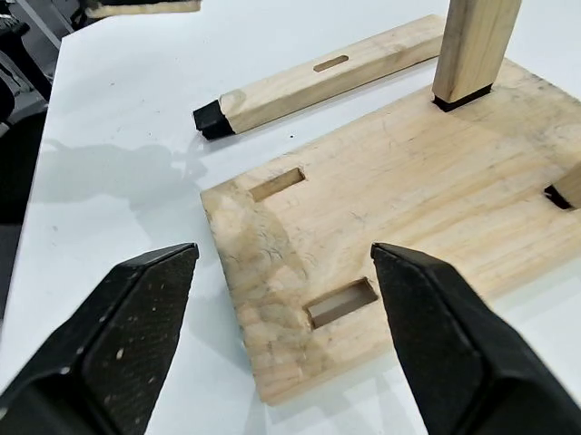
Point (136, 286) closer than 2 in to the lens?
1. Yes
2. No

2

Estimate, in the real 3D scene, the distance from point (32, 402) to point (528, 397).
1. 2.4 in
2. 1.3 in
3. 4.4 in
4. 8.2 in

4

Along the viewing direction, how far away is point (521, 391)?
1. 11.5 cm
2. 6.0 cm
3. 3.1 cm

1

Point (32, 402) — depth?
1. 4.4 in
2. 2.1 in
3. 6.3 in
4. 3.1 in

1

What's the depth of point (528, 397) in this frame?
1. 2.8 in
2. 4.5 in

2

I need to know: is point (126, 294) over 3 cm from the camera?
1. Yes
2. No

1

